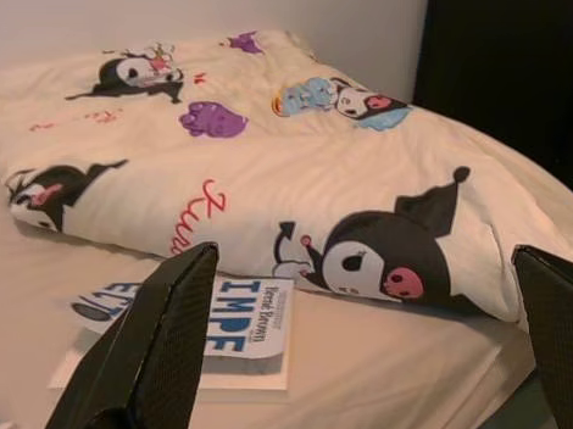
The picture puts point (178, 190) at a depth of 557 millimeters.
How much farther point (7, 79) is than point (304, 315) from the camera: 399 millimeters.
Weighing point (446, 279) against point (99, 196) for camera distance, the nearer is point (446, 279).
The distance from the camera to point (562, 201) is 558 millimeters.
